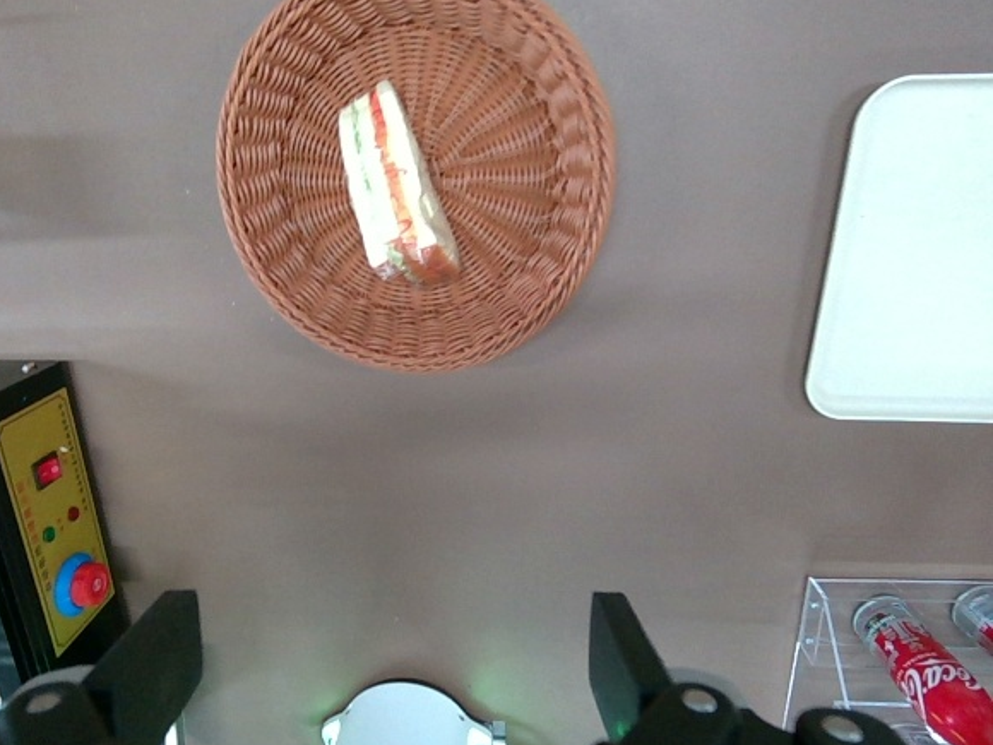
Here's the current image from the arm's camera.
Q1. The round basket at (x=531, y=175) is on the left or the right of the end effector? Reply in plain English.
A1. From what I can see, right.

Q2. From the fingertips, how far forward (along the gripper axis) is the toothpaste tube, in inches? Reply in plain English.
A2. I'd need a view that shows the toothpaste tube, and this one doesn't.

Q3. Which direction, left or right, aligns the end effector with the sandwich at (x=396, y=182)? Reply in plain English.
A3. For the sandwich at (x=396, y=182), it's left.

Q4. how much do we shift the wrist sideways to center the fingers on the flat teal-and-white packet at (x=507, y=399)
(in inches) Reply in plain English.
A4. I can't spot any flat teal-and-white packet.

